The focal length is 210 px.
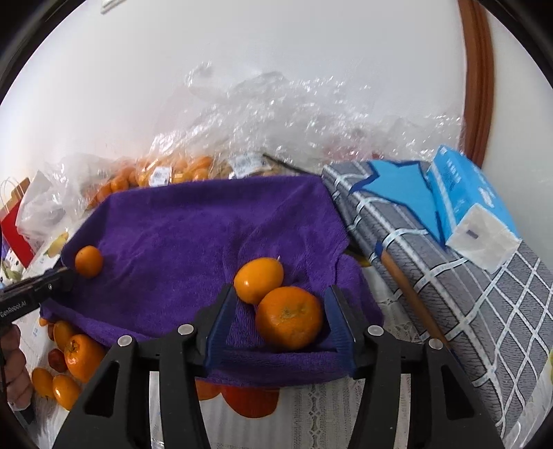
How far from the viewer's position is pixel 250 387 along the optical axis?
10.9 cm

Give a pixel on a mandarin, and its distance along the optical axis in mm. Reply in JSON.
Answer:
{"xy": [289, 318], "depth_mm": 115}

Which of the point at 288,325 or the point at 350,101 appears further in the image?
the point at 350,101

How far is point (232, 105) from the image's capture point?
12.54 inches

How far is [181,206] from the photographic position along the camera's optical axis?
0.851ft

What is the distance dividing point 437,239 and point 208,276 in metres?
0.217

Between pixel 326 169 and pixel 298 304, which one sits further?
pixel 326 169

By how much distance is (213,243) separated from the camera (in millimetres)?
210

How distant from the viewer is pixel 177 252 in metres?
0.203

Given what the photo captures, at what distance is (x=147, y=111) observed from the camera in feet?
1.073

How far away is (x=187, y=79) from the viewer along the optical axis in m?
0.296

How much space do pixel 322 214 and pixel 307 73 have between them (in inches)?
11.33

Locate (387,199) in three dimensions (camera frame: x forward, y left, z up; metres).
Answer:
(0.188, -0.105, 0.035)

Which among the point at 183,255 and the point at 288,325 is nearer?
the point at 288,325

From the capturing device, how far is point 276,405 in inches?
4.04

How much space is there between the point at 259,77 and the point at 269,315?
0.377 metres

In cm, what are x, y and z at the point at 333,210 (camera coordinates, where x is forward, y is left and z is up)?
(19.2, -4.8, 2.3)

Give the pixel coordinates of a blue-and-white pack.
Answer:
(470, 204)

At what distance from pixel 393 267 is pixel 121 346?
0.176m
